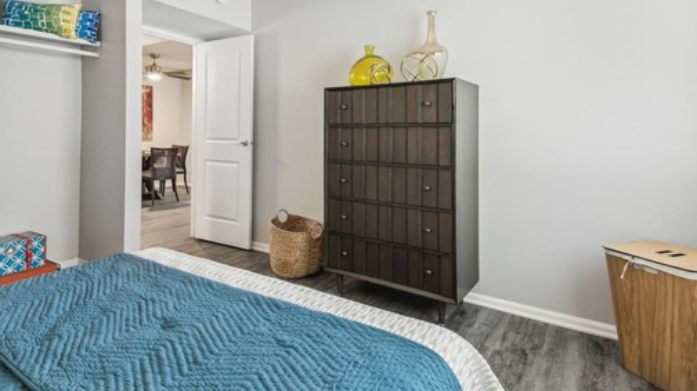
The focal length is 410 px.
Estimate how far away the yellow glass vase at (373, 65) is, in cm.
281.2
